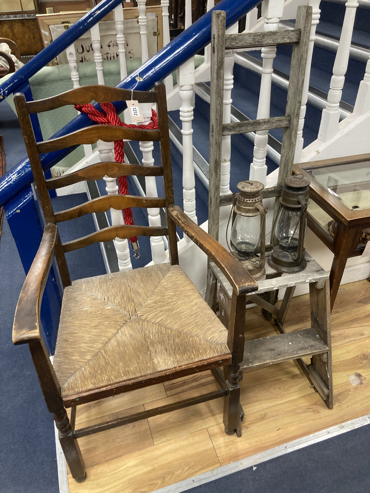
**Question:** Determine whether point (x=195, y=341) is positioned farther from the camera than the oil lantern at (x=291, y=227).
**Answer:** no

**Question:** what depth is point (x=5, y=201) at
Report lengths in m. Reply in plain English.
**Answer:** It's about 1.58 meters away.

**Question:** what is distance of point (x=86, y=411) to the camera
Report lengths in m. Reply in plain English.
**Answer:** I'd estimate 1.77 meters.

**Question:** Need depth of the rush seated armchair from the camera. Report lengths in m. Reply in plain English.
**Answer:** I'd estimate 1.58 meters.

**Question:** What distance separates the rush seated armchair at (x=125, y=302) from the weathered wood ladder at (x=274, y=281)? Report lengths in m. Reply in plain English.
**Answer:** My estimate is 0.48 meters.

